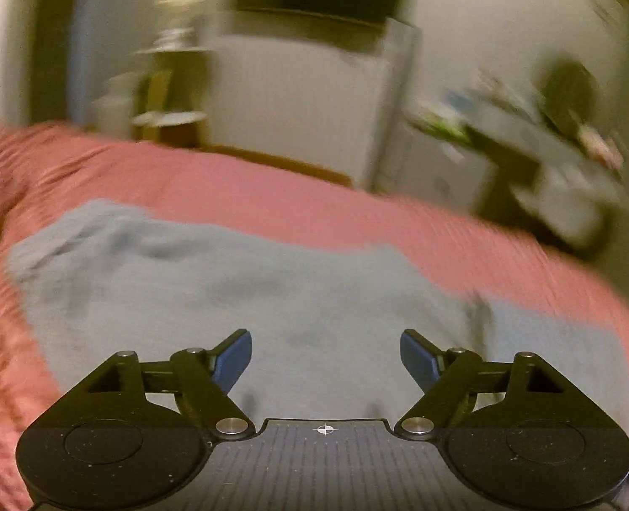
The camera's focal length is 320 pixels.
(1) In this picture, how far from the camera is the grey pants at x=248, y=291? (Unit: cm) Roughly is fine. Say it as you would aloud.
Solution: Twenty-six centimetres.
(2) How far is the pink ribbed bedspread at x=281, y=195 from where the picture was taken? (Unit: cm) Roughly is fine. Say it as you would aloud.
Solution: Forty-three centimetres.
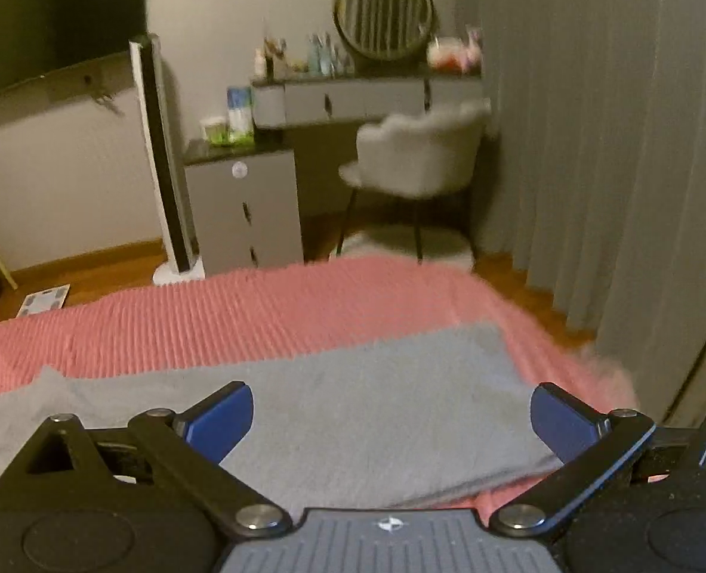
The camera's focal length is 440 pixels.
(3) In this picture, how far from the camera is the pants at x=384, y=402? (Unit: cm) Roughly is fine. Say it as you would aloud.
Solution: Fifty-two centimetres.
(4) How far is pixel x=554, y=148 from where the picture was taken? (Unit: cm) Roughly is fine. Say it as you would aloud.
Solution: One hundred twenty-seven centimetres.
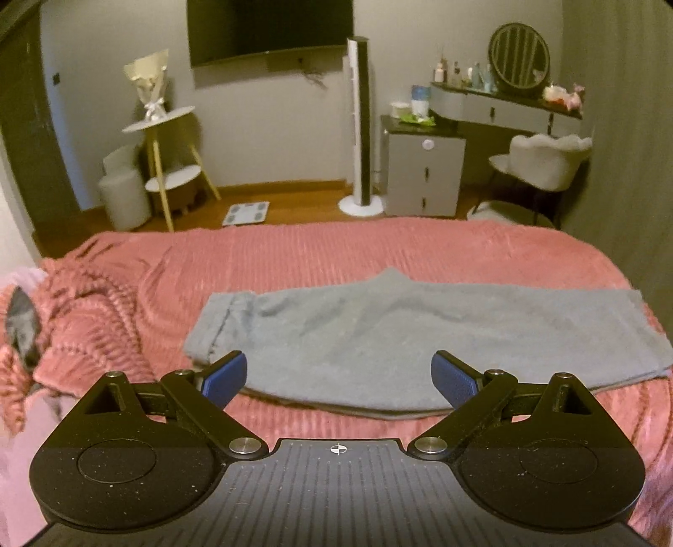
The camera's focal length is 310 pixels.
(5) In this picture, how far from the camera is the pink ribbed blanket at x=316, y=248? (Unit: cm) Roughly is fine. Say it as you would aloud.
Solution: Sixty-nine centimetres.
(6) How far is pixel x=484, y=426 from where the picture was taken? (Unit: cm) Roughly is fine. Say it as you would aloud.
Solution: Seven centimetres.
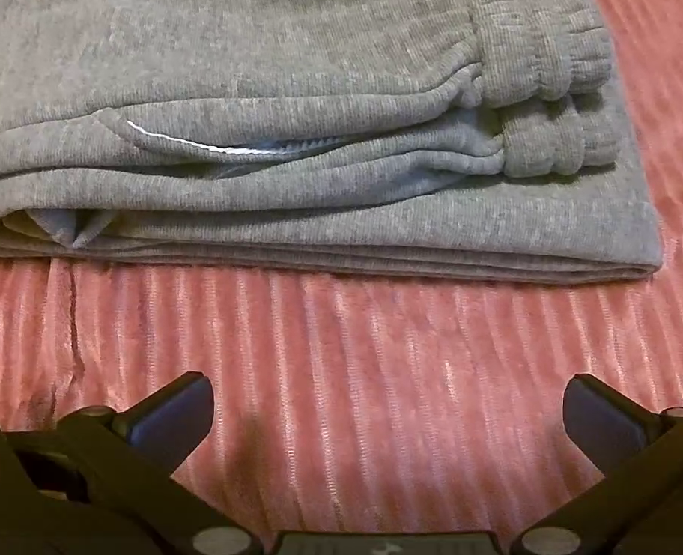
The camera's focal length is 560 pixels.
(7) In this picture, how far from the camera is pixel x=91, y=189? (Unit: cm) Roughly is fine. Say it as you would aloud.
Solution: Eighteen centimetres.
(8) How far is pixel x=430, y=502 from where the picture was taken? (Unit: cm) Roughly is fine. Say it as you would aloud.
Solution: Eighteen centimetres.
